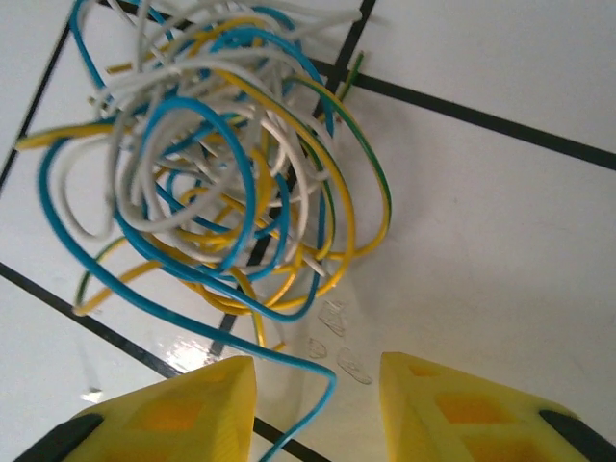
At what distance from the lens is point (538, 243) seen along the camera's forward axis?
9.3 centimetres

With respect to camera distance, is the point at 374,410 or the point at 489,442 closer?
the point at 489,442

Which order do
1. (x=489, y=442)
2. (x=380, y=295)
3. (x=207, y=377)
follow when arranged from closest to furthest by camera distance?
(x=489, y=442) < (x=207, y=377) < (x=380, y=295)

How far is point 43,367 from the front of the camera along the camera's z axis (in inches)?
4.85

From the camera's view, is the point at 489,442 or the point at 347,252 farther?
the point at 347,252

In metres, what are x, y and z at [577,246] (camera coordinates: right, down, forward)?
(0.065, 0.003, 0.091)

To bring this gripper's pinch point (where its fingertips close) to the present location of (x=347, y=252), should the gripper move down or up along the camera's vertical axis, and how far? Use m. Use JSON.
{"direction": "up", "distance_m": 0.030}

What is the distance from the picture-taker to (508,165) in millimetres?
96

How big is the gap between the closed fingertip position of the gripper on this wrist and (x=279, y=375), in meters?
0.016

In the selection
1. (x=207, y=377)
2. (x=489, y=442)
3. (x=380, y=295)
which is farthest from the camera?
(x=380, y=295)

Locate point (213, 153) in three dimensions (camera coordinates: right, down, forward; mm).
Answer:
(-23, -20, 94)

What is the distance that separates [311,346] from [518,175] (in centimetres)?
7.0

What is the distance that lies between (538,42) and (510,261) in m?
0.057

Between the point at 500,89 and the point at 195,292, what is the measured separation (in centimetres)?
10.0

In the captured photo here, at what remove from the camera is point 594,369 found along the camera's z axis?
0.289 ft

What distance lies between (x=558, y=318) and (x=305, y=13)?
0.354ft

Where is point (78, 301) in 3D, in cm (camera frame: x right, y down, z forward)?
(-7.2, 2.1, 11.9)

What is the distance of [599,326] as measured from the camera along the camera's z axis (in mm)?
89

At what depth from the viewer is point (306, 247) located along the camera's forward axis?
103mm

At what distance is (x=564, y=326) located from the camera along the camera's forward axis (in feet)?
0.296

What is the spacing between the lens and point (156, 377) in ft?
0.373

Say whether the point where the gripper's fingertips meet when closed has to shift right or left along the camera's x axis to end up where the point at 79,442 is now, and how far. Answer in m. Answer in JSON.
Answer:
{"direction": "left", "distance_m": 0.037}

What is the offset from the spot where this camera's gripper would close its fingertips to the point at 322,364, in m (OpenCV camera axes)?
(0.002, 0.000, 0.009)

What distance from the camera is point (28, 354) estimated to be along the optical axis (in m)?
0.125

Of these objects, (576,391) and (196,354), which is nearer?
(576,391)

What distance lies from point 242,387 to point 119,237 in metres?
0.065
